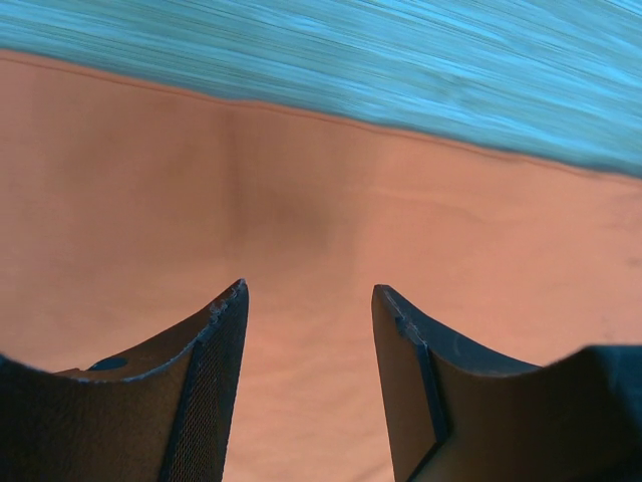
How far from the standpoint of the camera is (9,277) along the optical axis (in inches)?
5.65

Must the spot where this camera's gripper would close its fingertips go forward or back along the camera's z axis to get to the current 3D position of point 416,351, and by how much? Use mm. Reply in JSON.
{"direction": "back", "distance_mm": 63}

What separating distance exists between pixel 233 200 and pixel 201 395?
8.6cm

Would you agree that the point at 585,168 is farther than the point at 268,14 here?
Yes

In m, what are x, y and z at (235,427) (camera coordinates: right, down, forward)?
(-0.044, 0.093, 0.198)

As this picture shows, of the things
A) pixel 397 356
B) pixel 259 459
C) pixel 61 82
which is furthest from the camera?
pixel 259 459

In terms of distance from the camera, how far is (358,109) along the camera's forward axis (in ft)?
0.52

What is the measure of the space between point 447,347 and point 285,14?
0.402ft

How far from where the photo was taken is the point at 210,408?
0.09m

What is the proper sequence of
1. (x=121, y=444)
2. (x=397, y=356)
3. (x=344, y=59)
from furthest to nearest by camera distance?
(x=344, y=59)
(x=397, y=356)
(x=121, y=444)

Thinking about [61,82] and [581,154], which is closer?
[61,82]

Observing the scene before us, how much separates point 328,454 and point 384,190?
155 mm

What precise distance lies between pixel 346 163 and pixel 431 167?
0.132 feet

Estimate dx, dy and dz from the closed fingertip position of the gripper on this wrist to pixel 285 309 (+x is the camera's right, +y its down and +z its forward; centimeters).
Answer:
(-1.3, 1.2, 3.2)

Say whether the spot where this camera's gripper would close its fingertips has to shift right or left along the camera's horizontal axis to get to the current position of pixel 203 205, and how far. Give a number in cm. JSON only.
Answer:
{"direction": "left", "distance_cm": 4.3}

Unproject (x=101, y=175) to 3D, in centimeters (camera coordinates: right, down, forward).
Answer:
(-7.9, -2.4, 14.0)

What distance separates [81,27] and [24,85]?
1.03 inches

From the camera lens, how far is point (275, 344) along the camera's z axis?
0.19 meters

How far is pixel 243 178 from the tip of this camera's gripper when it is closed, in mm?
52

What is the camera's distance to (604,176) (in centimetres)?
20.5

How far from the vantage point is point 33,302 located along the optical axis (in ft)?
0.49

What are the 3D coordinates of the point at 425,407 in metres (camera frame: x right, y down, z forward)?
(0.021, 0.033, 0.080)

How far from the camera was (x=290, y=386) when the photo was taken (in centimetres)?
19.8

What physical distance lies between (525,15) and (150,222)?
173 millimetres

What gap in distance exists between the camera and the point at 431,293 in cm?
20.2

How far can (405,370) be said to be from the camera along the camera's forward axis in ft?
0.31

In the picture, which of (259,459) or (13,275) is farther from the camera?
(259,459)
